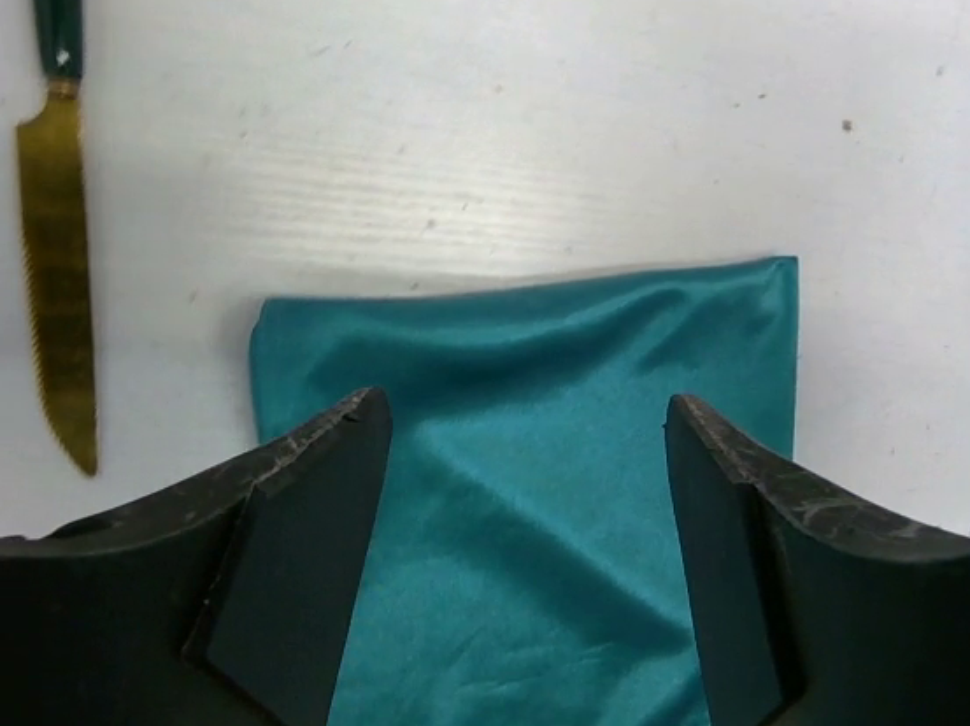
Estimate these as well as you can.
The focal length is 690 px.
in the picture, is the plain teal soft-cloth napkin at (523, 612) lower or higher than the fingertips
The plain teal soft-cloth napkin at (523, 612) is lower in the picture.
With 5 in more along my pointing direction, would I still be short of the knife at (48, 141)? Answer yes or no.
No
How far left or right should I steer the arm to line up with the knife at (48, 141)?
The horizontal offset in the image from the tool tip to the knife at (48, 141) is 0.137 m left.
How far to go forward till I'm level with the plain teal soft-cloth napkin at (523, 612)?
The forward offset of the plain teal soft-cloth napkin at (523, 612) from the gripper's fingertips along the approach axis is 0.009 m.
